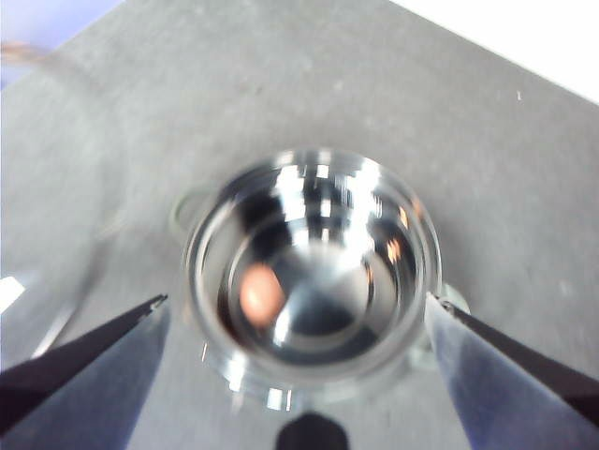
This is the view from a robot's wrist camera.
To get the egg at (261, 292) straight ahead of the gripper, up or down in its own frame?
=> Down.
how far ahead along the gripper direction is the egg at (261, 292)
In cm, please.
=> About 26.9 cm.
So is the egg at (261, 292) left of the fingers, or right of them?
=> Left.
